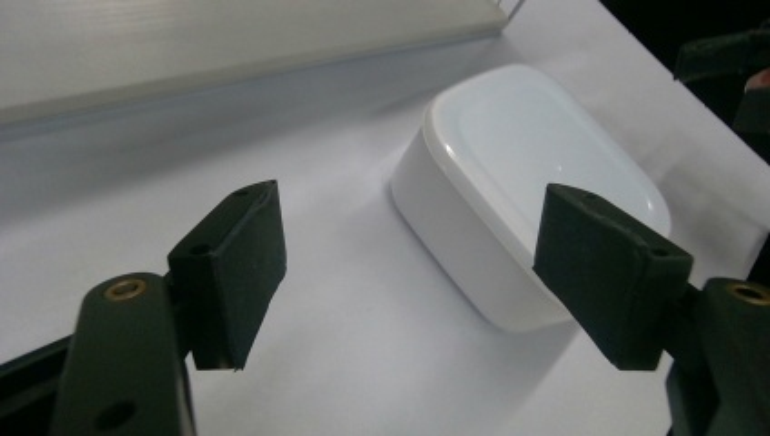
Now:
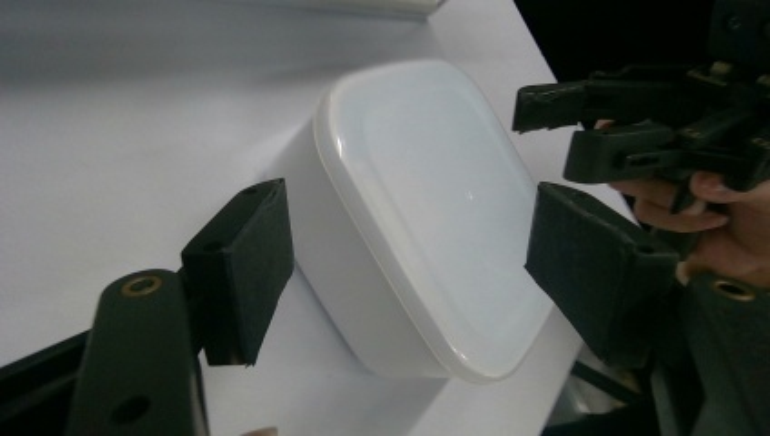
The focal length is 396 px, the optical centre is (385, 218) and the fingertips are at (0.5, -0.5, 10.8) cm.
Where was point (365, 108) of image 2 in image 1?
[461, 114]
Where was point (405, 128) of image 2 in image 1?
[496, 124]
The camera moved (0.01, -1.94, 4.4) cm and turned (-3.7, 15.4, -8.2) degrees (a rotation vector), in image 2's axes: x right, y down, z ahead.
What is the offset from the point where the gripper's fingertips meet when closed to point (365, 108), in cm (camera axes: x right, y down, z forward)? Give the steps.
Match in image 1: (461, 114)
Lens distortion: small
Corrected for the turn = (461, 114) rotated by (3.7, -15.4, 8.2) degrees = (370, 93)
Parallax in y = 93 − 108 = -15 px
Pixels from centre = 93 − 218 = -125 px
Depth = (focal length × move down − pixels from centre × move ahead) / parallax = (396 × (-1.94) − (-125) × 4.4) / (-15) = (-768.24 − (-550)) / (-15) = -218.24 / (-15) = 14.5 cm
Right of the camera = (x − centre x) × depth / focal length = (365 − 385) × 14.5 / 396 = -0.7 cm
Down from the camera = (y − centre y) × depth / focal length = (108 − 218) × 14.5 / 396 = -4.0 cm
From the fingertips = (right, down, depth) − fingertips = (-0.7, -4.0, 14.5) − (0.5, -0.5, 10.8) = (-1.2, -3.5, 3.7) cm
Between the fingers? no
